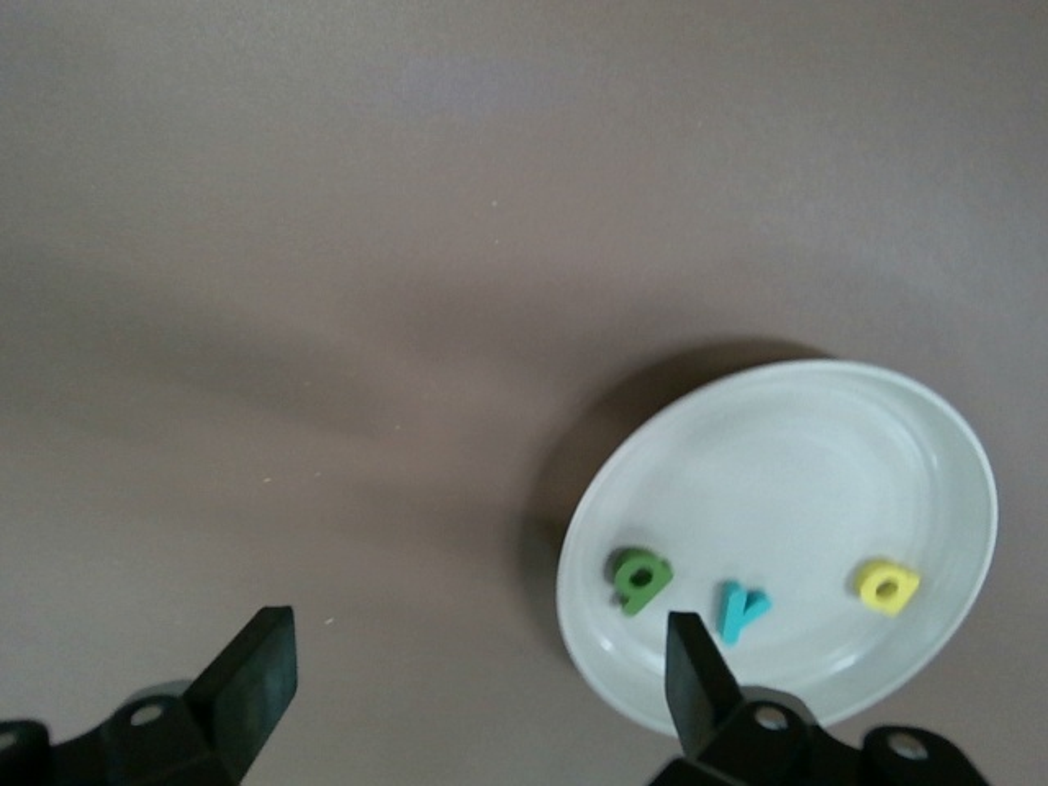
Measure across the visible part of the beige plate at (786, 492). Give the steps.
True size ≈ 19.5 cm
Edges: (560, 558), (996, 531)
Size in the image = √((996 - 560)² + (558 - 531)²) = 437 px
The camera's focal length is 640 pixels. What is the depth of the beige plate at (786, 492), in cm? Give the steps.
Depth = focal length × true size / size in the image = 640 × 19.5 / 437 = 28.6 cm
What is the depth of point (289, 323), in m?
0.248
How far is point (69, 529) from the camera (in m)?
0.272
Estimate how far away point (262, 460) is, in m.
0.268
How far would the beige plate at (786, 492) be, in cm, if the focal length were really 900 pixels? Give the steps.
Depth = focal length × true size / size in the image = 900 × 19.5 / 437 = 40.2 cm
